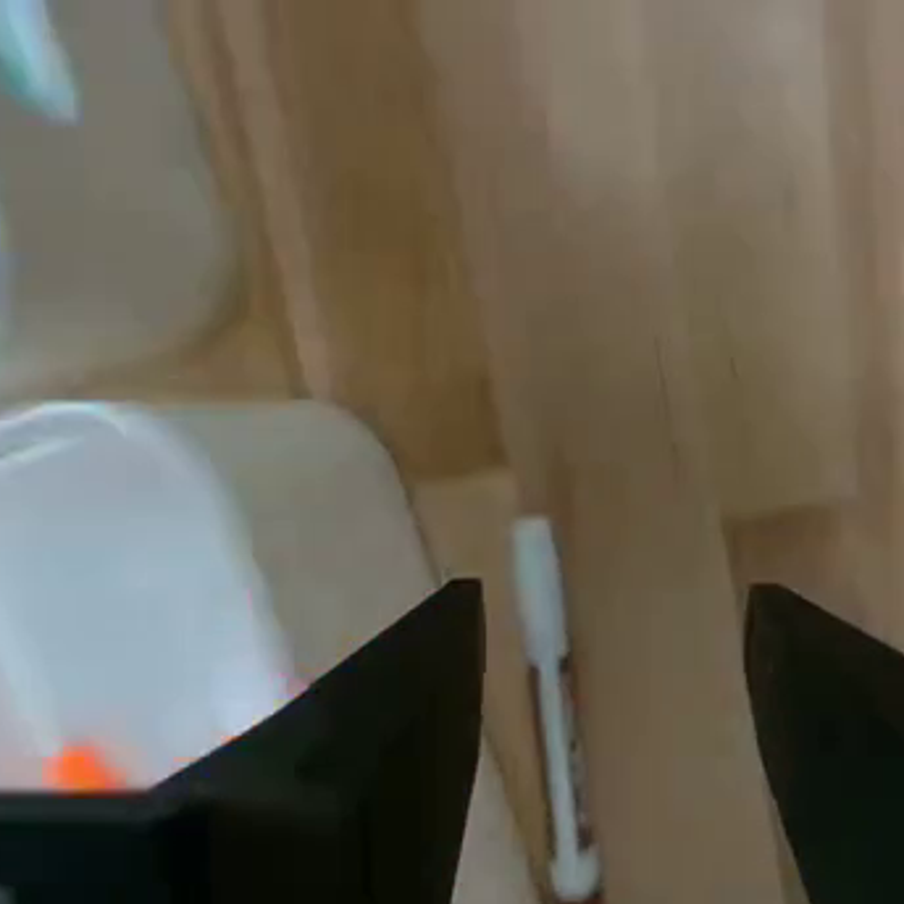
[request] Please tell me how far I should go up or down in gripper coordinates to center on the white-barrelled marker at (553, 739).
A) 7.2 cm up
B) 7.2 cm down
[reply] B)
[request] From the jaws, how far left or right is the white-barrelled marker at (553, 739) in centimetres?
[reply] 1.0 cm left
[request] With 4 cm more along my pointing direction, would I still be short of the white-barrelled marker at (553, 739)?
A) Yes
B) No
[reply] A)
